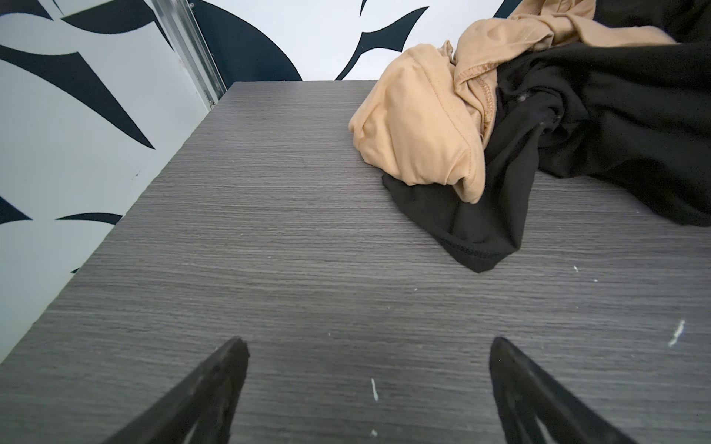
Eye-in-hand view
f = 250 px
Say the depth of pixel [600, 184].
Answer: about 230 mm
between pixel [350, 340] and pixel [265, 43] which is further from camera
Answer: pixel [265, 43]
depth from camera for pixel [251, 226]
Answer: about 222 mm
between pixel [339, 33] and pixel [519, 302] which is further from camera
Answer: pixel [339, 33]
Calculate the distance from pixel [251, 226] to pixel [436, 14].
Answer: about 365 mm
